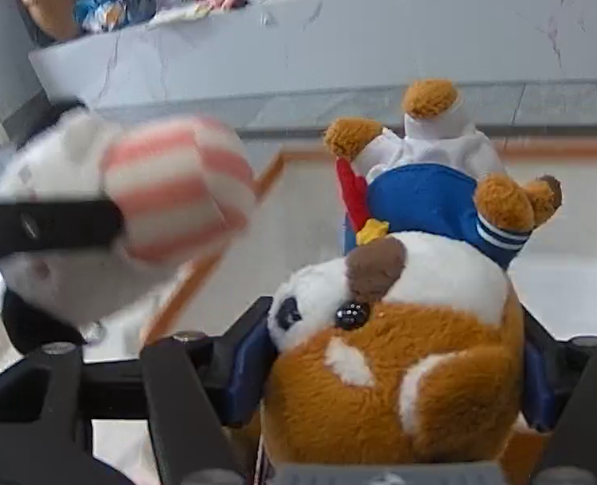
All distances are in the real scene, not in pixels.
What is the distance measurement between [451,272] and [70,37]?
2414 mm

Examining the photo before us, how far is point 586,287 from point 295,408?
379 millimetres

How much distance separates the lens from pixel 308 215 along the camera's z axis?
0.522 meters

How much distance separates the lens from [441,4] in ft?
4.520

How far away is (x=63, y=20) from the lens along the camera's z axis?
83.36 inches

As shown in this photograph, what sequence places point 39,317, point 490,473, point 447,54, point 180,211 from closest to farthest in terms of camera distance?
point 490,473 → point 180,211 → point 39,317 → point 447,54

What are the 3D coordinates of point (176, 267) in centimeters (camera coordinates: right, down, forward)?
(-4.6, 1.0, 22.3)

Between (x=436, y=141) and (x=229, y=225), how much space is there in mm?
97

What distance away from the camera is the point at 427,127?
143 millimetres

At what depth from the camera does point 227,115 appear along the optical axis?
1849 millimetres

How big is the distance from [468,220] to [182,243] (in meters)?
0.116

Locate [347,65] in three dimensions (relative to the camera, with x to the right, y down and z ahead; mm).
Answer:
(132, -498, 1641)

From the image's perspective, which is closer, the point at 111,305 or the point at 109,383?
the point at 109,383

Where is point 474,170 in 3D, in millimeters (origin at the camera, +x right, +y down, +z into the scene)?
(43, -17, 142)

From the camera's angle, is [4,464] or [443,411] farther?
[443,411]

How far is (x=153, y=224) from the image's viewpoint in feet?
0.682

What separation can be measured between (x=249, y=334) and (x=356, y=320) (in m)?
0.022

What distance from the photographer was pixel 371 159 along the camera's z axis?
15.4cm

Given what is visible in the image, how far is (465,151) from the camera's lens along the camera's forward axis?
142 mm

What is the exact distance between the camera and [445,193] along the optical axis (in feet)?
0.439

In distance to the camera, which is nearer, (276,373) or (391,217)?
(276,373)

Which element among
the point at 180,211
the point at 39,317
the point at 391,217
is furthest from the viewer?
the point at 39,317

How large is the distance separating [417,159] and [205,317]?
0.304 m
